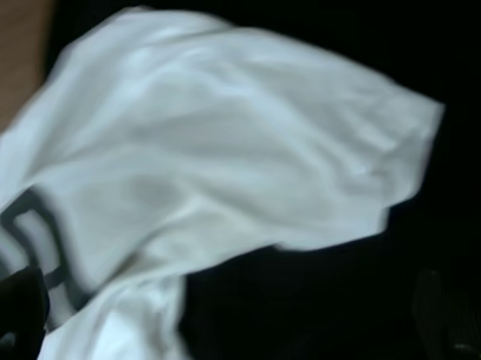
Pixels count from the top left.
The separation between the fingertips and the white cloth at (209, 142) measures 0.15 m.
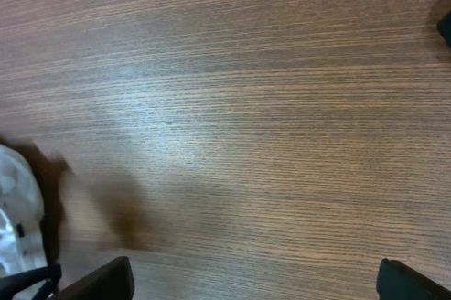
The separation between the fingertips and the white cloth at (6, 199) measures 0.29 m.
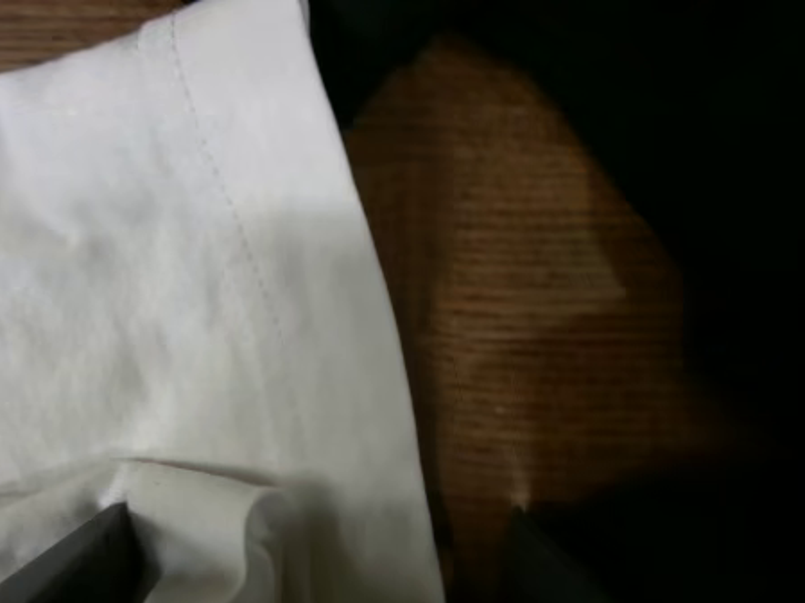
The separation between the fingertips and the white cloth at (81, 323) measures 0.05 m.
